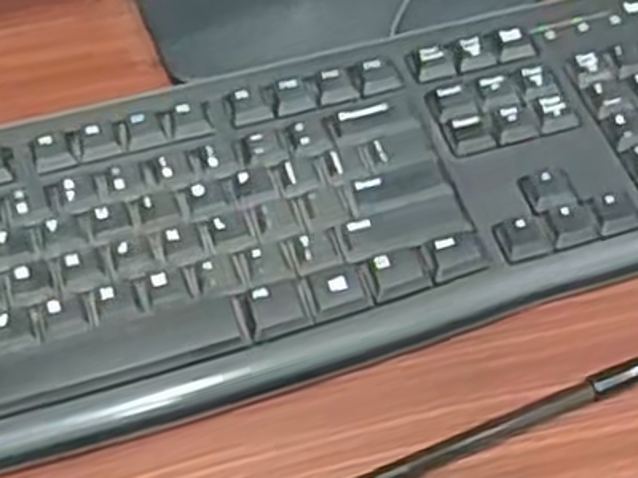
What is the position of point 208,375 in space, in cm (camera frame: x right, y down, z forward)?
(-3.9, 4.9, 38.9)

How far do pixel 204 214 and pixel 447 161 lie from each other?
99 millimetres

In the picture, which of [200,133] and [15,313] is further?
[200,133]

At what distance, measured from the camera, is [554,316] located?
40.3 centimetres

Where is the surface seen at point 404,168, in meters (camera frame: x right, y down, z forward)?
(0.035, -0.029, 0.436)

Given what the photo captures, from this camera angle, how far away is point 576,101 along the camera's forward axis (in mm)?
456

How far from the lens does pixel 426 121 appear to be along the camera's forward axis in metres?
0.451

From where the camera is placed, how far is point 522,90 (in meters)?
0.460

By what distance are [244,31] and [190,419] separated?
20.9cm

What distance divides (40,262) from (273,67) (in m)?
0.136

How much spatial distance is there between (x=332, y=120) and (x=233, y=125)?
0.135ft

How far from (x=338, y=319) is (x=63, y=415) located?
103mm

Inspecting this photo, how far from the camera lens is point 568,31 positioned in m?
0.484

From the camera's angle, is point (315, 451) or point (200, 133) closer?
point (315, 451)

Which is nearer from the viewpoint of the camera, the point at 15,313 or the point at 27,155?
the point at 15,313

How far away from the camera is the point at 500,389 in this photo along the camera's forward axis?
0.387 metres

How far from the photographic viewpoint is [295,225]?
42.0 centimetres

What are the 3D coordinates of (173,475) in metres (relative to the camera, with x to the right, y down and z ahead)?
(-0.050, 0.081, 0.374)

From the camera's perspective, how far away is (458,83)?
464 mm

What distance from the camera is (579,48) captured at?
475mm
